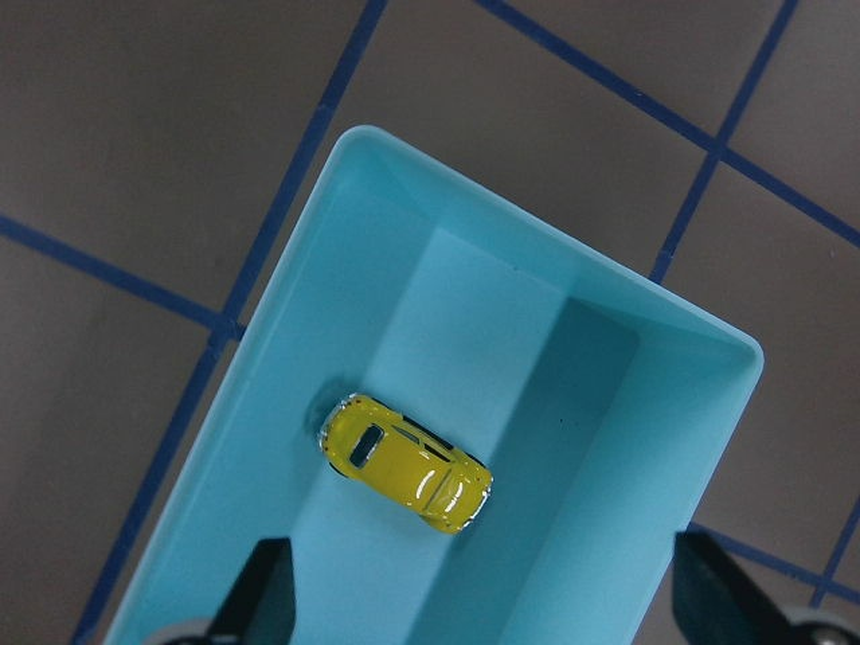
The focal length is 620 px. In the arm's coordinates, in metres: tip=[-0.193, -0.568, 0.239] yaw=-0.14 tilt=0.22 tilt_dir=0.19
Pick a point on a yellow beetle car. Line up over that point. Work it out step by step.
Yellow beetle car: at (371, 444)
Going straight down, the gripper lands at: (383, 418)
Offset right in the image: about -0.007 m
Offset up in the image: about -0.014 m
Image right, in the arm's axes = (cos(yaw), sin(yaw)) = (cos(-0.14), sin(-0.14)) = (0.990, -0.140)
Image up, in the arm's axes = (-sin(yaw), cos(yaw)) = (0.140, 0.990)
Move = offset right * image right + offset up * image up = -0.007 * (0.990, -0.140) + (-0.014) * (0.140, 0.990) = (-0.009, -0.013) m
Target = tip + move = (-0.193, -0.568) + (-0.009, -0.013) = (-0.202, -0.581) m
Distance to move = sqrt((-0.009)^2 + (-0.013)^2) = 0.016 m
Already lined up (within 0.02 m)? 0.016 < 0.02, so yes
